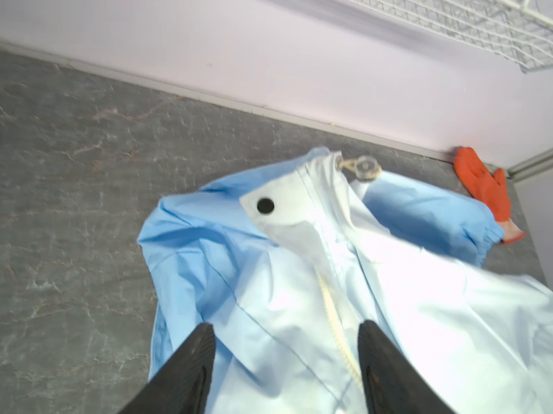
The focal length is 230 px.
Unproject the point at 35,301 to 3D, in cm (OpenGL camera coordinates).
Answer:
(-28.6, -10.5, -28.5)

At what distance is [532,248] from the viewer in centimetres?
51.0

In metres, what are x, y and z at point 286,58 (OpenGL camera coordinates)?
(0.017, 0.236, -0.390)

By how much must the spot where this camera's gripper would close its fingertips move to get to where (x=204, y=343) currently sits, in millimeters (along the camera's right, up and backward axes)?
(-27, 4, 11)

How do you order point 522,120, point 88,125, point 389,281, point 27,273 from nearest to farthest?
point 389,281 < point 27,273 < point 88,125 < point 522,120

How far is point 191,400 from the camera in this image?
0.079 meters

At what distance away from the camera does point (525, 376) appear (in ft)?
0.653

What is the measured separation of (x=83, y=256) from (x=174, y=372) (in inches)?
12.98

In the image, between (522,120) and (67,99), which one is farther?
(522,120)

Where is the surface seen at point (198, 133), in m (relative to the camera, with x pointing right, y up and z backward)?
(-0.135, 0.121, -0.411)

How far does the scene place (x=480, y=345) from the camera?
19.8cm

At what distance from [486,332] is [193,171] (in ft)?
1.325

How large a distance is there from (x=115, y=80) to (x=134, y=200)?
0.715 feet

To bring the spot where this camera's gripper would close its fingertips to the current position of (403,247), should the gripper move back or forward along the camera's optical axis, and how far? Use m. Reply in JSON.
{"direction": "forward", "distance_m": 0.101}

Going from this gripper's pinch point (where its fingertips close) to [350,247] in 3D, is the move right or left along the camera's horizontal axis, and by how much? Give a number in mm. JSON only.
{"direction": "right", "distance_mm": 61}

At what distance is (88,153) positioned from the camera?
0.357m

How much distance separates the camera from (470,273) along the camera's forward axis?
21.4 cm

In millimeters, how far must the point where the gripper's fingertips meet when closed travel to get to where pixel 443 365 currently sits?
180

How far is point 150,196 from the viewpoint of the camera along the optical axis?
1.167 ft

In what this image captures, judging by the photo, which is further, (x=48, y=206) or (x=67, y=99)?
(x=67, y=99)

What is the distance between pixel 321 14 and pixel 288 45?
6.3 centimetres

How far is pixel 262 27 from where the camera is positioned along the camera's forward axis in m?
0.351

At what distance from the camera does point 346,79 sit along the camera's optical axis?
0.415 metres

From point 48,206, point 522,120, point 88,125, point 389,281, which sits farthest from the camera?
point 522,120

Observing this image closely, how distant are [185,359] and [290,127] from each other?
0.437 metres

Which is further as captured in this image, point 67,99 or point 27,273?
point 67,99

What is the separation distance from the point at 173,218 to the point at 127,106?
0.788 feet
